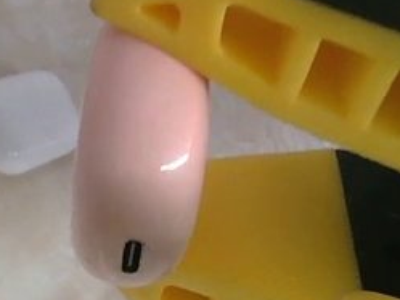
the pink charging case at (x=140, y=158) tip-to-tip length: 0.04 metres
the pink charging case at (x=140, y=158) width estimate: 0.02 metres
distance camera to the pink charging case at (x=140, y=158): 0.09 metres
